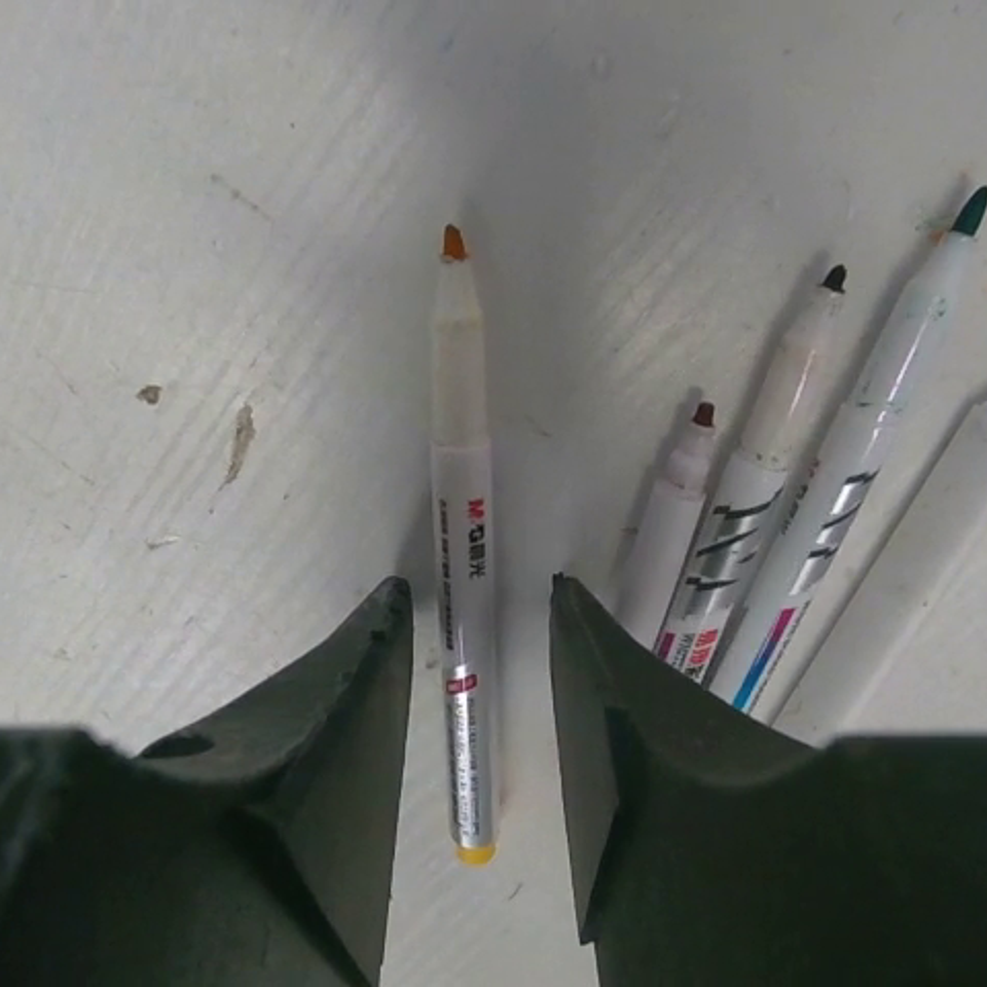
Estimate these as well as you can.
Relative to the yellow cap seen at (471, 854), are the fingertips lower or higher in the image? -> Higher
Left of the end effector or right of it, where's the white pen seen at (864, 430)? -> Right
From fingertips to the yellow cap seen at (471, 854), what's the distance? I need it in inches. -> Roughly 2.5 inches
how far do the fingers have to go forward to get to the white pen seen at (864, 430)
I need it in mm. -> Roughly 9 millimetres
